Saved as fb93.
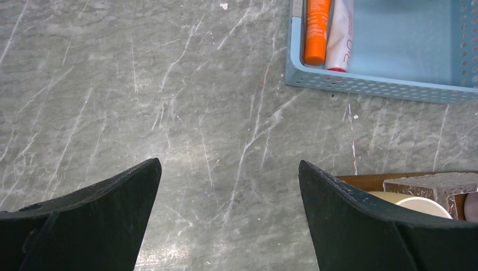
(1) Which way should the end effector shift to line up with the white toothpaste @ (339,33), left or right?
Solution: Right.
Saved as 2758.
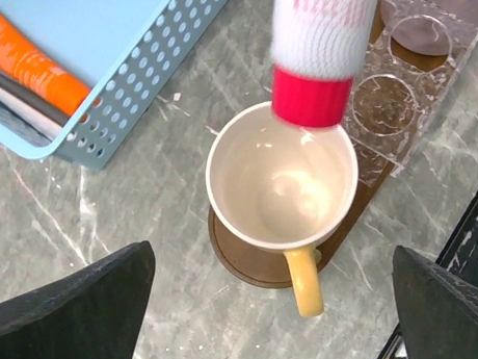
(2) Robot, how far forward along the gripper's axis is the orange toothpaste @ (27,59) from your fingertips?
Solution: 24.2 cm.
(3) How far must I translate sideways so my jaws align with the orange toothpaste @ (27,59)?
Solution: Left by 21.4 cm.
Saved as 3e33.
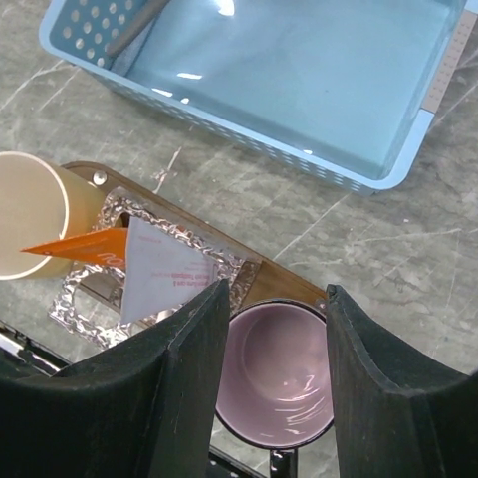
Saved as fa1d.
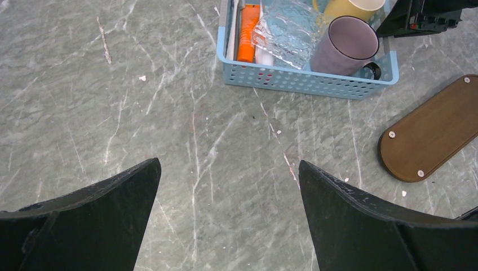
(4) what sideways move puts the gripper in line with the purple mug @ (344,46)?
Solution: Right by 18.9 cm.
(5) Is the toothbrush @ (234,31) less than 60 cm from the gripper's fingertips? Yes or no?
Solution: Yes.
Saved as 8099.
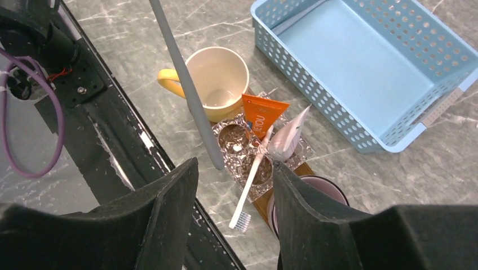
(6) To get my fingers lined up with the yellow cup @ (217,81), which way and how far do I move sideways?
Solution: Left by 3.4 cm.
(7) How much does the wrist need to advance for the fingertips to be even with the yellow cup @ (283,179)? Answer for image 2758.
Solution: 11.7 cm.
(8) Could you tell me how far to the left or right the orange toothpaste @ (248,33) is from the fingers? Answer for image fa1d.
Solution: Right by 2.2 cm.
